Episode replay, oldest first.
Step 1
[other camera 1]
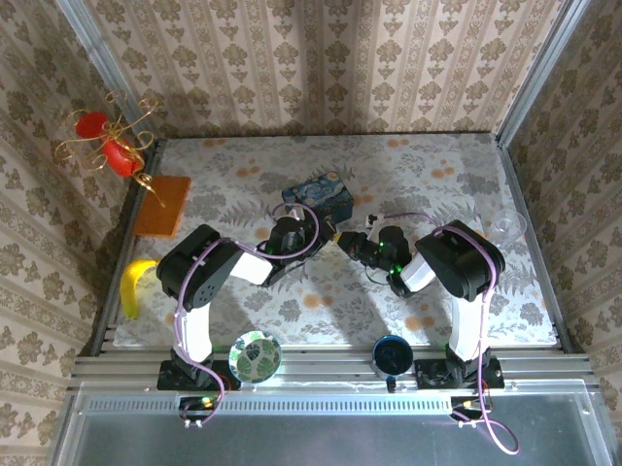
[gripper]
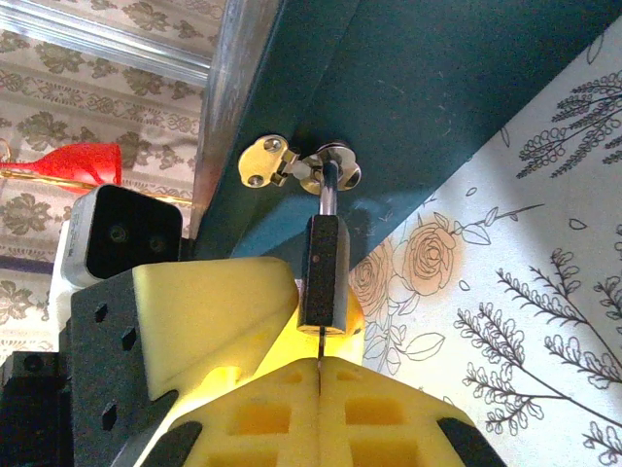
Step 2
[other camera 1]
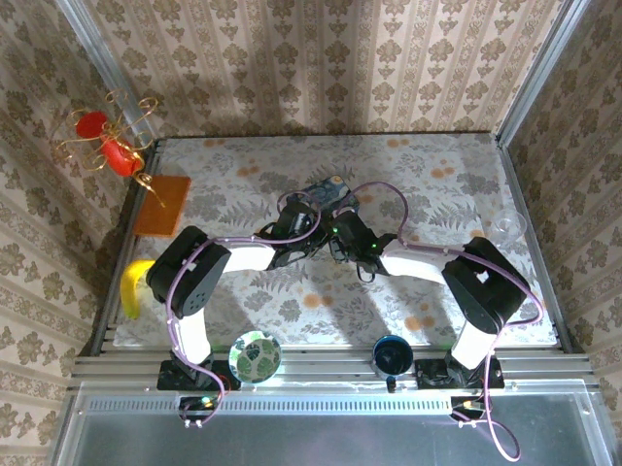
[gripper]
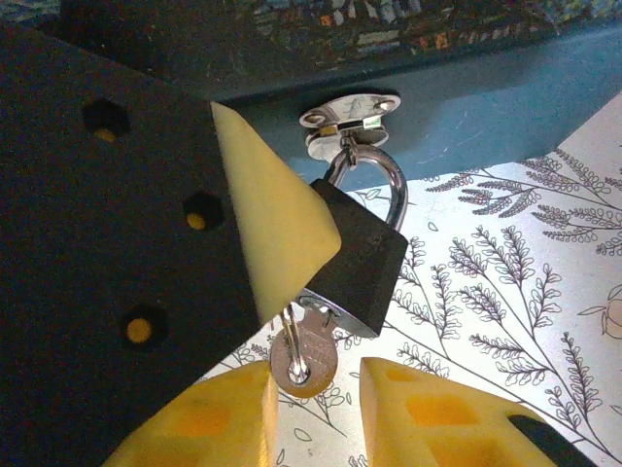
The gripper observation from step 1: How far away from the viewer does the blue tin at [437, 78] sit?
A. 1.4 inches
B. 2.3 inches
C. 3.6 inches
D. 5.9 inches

C

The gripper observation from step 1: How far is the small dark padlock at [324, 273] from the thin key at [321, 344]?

0.7 inches

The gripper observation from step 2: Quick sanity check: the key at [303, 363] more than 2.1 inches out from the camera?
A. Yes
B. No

A

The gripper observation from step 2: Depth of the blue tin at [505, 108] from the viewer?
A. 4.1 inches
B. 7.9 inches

A

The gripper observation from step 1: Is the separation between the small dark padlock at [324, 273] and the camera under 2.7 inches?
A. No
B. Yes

A

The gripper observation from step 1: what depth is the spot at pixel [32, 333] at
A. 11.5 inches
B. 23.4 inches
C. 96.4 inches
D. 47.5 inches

B

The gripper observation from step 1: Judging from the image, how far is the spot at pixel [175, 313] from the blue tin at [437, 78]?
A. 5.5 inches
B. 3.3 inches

B

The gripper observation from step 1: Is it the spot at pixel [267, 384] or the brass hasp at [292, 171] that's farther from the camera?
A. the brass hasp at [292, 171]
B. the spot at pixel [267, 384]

A

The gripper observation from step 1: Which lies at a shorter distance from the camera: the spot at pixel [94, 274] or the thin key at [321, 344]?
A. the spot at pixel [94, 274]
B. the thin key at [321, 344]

B

